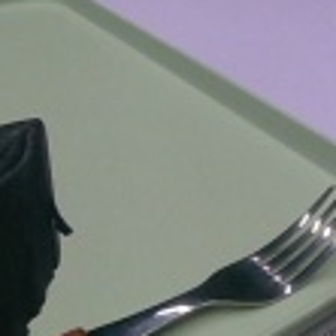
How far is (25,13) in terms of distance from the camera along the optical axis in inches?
19.07

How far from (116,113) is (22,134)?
10.40 inches

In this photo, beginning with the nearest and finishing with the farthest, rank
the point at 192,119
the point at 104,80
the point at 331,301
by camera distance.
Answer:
the point at 331,301
the point at 192,119
the point at 104,80

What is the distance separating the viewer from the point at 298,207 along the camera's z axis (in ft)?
0.890

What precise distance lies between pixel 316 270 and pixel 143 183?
90mm

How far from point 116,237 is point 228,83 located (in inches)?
4.77

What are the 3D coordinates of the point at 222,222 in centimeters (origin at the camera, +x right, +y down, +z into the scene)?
(2.3, 2.2, 26.7)

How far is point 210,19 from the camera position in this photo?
0.473 metres

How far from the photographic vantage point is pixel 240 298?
0.742 feet

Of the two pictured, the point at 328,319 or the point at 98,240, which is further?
the point at 98,240

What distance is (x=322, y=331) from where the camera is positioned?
0.218m

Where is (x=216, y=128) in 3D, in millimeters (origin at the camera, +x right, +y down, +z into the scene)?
(25, -20, 329)

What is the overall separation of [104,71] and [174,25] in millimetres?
95

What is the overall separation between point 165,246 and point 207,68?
5.38 inches

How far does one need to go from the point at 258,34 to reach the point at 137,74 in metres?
0.106

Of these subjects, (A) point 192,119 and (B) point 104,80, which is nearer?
(A) point 192,119

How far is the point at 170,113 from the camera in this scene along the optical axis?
0.346m

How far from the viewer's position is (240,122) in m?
0.334

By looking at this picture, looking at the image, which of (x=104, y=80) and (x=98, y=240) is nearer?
(x=98, y=240)

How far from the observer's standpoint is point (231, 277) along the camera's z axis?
0.233 metres

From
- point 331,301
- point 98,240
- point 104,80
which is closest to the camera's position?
point 331,301

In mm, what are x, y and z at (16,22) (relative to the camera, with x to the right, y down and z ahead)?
(-101, -100, 469)

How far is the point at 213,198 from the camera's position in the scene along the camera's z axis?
28.0 cm
